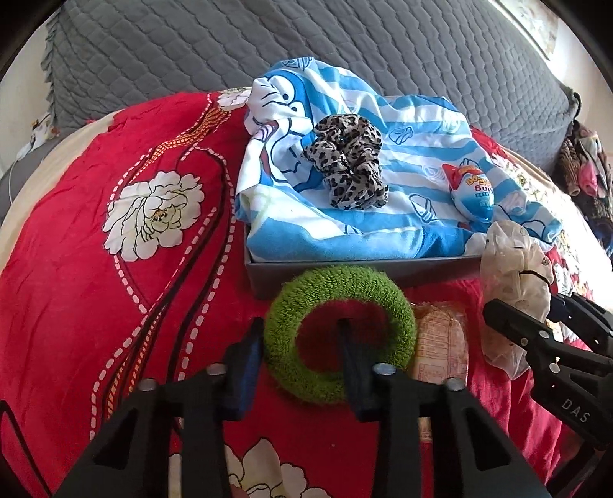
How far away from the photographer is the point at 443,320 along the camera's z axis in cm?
12.0

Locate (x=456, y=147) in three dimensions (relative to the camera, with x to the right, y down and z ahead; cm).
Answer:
(22.0, -16.5, 25.7)

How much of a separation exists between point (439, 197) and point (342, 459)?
0.243 metres

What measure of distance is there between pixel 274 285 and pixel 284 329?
0.033 m

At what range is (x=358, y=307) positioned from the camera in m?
0.141

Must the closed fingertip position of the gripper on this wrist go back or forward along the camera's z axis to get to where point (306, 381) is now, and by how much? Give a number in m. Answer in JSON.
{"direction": "back", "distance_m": 0.027}

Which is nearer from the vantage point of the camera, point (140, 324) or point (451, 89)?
point (140, 324)

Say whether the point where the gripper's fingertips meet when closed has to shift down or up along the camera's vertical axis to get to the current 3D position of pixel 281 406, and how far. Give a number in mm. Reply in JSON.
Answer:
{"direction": "down", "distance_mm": 41}

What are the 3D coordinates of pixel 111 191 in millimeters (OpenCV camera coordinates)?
(-169, -63, 151)

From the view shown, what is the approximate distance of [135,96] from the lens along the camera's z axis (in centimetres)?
31.3

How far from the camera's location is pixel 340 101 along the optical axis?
0.721 ft

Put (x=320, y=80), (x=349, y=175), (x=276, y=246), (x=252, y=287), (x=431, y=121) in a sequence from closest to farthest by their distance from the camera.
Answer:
(x=276, y=246) < (x=252, y=287) < (x=349, y=175) < (x=320, y=80) < (x=431, y=121)

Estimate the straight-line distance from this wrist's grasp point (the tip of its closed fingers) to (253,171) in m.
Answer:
0.096

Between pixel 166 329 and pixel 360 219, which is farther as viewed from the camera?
pixel 360 219

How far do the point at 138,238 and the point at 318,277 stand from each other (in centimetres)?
13.1

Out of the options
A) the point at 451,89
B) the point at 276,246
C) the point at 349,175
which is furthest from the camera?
the point at 451,89

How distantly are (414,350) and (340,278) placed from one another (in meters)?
0.060

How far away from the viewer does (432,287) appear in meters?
0.156

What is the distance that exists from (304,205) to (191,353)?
100mm

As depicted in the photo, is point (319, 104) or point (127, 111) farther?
point (127, 111)

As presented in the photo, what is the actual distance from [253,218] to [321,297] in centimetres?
4.6

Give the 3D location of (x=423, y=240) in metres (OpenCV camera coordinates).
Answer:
(0.070, -0.013, 0.125)

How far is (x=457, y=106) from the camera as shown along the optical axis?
1.505 ft

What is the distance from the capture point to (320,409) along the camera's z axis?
0.356 feet

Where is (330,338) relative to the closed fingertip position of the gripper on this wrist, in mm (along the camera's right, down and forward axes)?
(16, 9, 0)

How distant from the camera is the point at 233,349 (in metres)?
0.089

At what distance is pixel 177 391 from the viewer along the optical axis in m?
0.065
